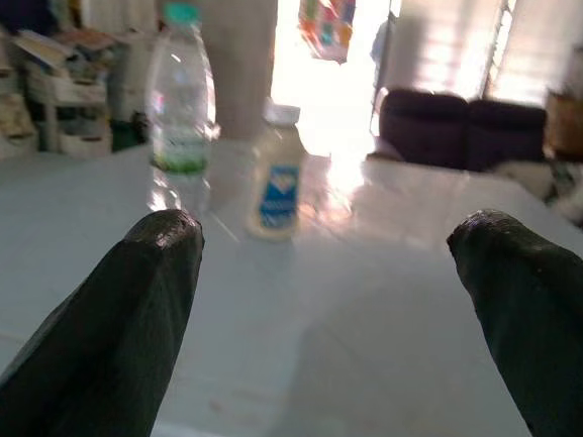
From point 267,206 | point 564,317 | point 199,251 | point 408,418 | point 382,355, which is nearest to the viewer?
point 564,317

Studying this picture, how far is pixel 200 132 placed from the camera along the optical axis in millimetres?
417

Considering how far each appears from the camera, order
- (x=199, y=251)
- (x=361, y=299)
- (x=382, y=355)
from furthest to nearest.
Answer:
(x=361, y=299) > (x=382, y=355) > (x=199, y=251)

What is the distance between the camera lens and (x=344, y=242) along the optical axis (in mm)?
431

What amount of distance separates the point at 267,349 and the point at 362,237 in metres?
0.231

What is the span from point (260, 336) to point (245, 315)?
0.079 feet

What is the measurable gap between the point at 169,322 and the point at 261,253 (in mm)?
304

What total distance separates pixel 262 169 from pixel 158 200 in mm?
124

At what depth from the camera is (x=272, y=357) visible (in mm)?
243

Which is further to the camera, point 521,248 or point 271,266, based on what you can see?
point 271,266

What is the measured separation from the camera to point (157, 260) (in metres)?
0.073

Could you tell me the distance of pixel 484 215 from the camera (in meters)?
0.097

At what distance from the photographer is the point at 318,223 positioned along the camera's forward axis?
477mm

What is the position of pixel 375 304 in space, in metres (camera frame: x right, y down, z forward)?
(0.065, 0.066, 0.317)

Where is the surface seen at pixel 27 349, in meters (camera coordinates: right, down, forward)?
(-0.040, 0.020, 0.063)

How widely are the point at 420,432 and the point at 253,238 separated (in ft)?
0.791

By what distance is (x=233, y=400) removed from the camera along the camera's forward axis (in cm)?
20.8

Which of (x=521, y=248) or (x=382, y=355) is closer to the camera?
(x=521, y=248)

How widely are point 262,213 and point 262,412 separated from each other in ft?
0.721

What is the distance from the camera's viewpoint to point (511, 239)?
0.272 ft

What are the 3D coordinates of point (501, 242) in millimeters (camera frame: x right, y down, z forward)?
(44, 5, 84)

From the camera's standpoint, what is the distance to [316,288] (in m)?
0.332
